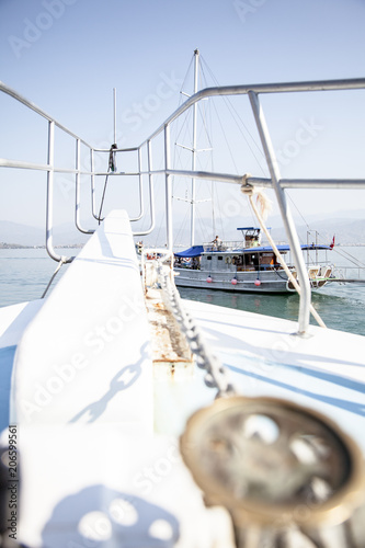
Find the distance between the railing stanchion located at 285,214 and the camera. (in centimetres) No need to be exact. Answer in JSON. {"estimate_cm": 129}
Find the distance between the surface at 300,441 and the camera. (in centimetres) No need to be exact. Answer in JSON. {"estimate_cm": 46}
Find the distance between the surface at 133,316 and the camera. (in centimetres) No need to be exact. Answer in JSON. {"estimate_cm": 99}
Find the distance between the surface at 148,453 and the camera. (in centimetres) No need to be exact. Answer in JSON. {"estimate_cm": 71}
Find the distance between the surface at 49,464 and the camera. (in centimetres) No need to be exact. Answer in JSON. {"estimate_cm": 67}
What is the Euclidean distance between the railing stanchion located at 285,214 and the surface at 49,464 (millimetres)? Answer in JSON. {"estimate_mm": 1018}
